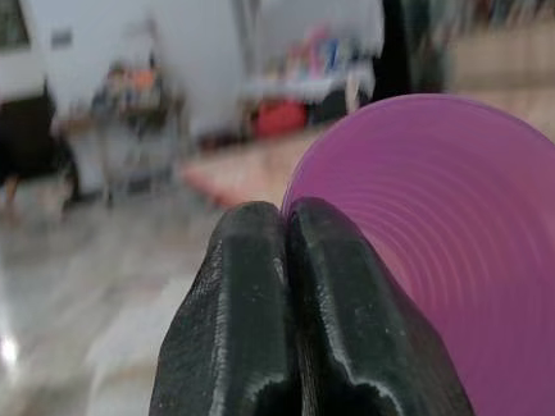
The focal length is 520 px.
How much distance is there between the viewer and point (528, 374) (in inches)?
4.55

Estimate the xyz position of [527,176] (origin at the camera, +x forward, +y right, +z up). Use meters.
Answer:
(0.118, 0.055, 0.007)

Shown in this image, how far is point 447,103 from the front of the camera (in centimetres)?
11.4

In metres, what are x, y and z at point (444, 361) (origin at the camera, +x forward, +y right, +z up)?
(0.064, 0.020, -0.018)

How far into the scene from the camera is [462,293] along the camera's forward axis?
0.463ft

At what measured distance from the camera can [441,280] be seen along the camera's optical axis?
14.6cm

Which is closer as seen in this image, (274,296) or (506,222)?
(274,296)

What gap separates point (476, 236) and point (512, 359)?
0.031 m

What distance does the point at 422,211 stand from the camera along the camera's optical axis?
0.141 metres

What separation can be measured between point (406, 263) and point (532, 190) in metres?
0.041

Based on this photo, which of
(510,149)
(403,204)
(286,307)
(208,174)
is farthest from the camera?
(208,174)

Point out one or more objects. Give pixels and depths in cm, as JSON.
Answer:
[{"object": "purple plastic cup", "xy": [472, 283], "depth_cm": 13.9}]

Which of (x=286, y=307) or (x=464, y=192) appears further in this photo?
(x=464, y=192)

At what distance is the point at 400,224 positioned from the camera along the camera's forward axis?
145mm

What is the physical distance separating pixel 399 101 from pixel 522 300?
56mm

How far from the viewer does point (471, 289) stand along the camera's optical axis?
0.139 meters

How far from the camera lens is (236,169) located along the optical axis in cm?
85.0
